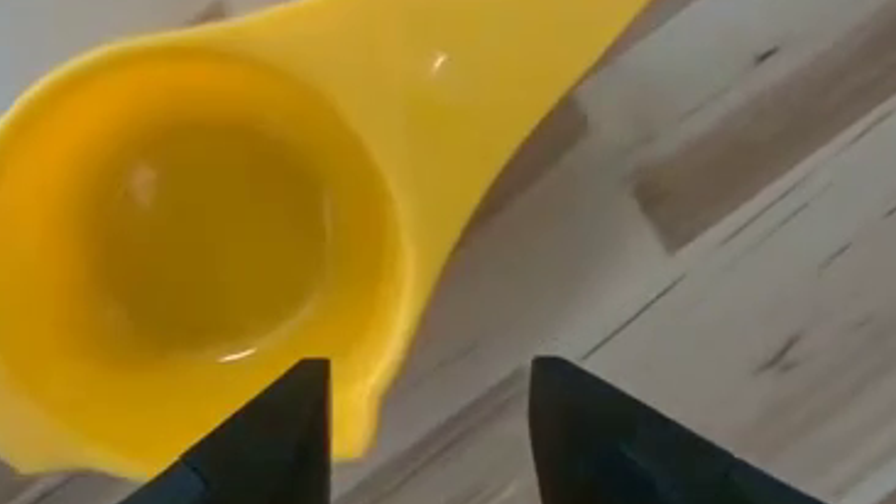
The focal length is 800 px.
Measured against the claw, the yellow measuring cup at (194, 265) lies left.
The approach depth from the fingertips to the yellow measuring cup at (194, 265) is about 5.4 cm.
